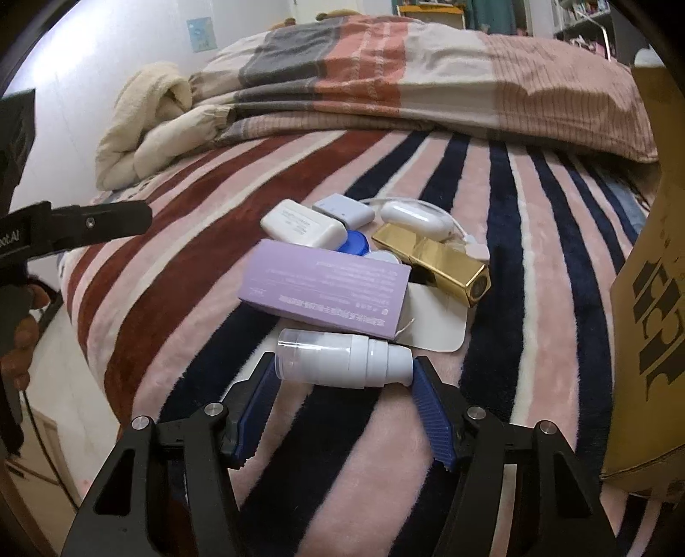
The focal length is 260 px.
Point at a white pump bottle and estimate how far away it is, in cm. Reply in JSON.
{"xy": [343, 360], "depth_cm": 10.9}
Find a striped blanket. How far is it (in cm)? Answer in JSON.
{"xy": [492, 369], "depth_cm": 11.5}
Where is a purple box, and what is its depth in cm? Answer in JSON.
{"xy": [326, 291], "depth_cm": 12.7}
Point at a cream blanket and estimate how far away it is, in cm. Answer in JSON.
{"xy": [150, 124], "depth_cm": 42.6}
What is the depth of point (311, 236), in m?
0.167
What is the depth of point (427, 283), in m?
0.148
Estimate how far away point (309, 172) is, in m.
0.291
